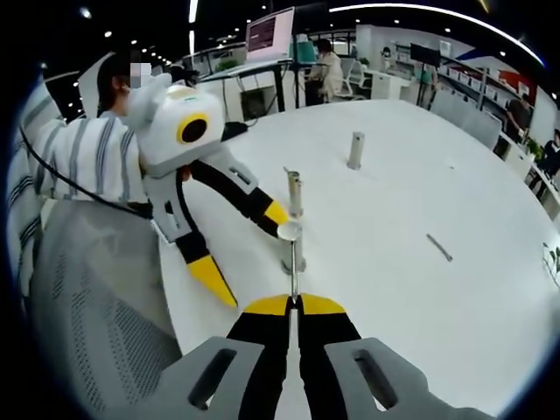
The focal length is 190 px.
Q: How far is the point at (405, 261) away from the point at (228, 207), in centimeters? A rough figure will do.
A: Best guess: 25 centimeters.
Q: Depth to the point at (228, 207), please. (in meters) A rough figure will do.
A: Somewhere near 0.26 meters.
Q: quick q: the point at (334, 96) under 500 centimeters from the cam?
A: yes
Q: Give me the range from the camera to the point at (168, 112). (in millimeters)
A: Maybe 92 millimeters.
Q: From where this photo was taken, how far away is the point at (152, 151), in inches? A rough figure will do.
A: Around 4 inches.
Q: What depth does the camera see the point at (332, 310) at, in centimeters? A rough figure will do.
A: About 8 centimeters from the camera.
